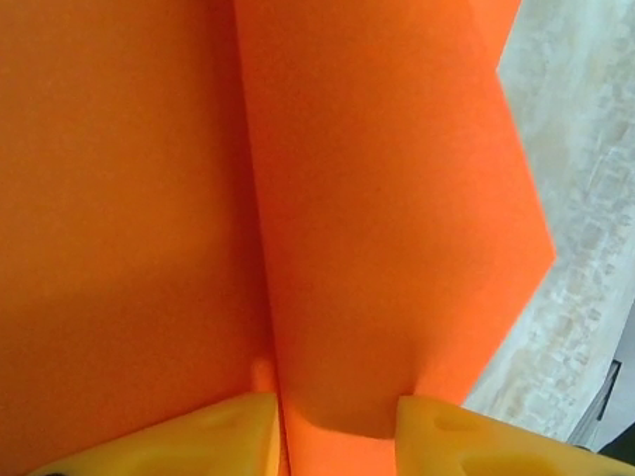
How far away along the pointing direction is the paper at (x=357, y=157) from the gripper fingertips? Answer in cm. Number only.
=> 0.8
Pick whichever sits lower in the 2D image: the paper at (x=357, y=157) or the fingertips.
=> the fingertips
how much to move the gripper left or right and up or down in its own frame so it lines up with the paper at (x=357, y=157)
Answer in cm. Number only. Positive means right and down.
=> 0.3, -4.4
